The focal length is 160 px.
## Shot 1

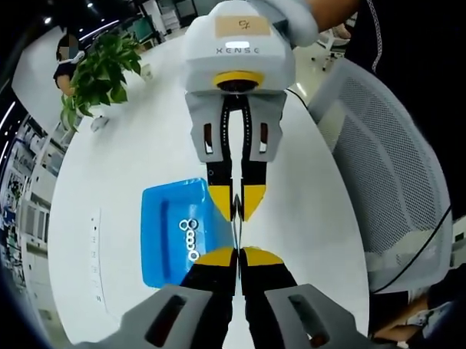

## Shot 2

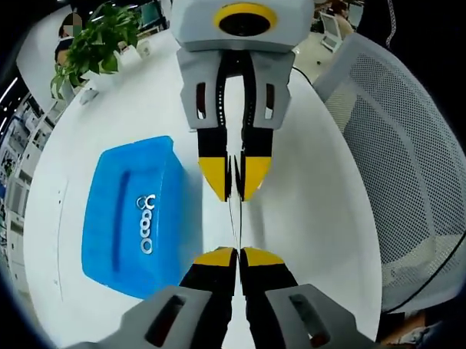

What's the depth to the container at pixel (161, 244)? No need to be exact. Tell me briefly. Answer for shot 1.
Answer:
The camera is 252mm from the container at pixel (161, 244).
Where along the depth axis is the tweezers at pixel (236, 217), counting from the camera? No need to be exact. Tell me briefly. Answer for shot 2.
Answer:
It's 171mm away.
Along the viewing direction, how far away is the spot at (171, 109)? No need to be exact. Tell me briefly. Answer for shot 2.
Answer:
270mm, roughly.
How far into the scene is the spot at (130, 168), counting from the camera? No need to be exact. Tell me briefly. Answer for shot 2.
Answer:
I'd say 204mm.
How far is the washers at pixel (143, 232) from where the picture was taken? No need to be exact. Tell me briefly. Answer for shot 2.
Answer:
Maybe 167mm.
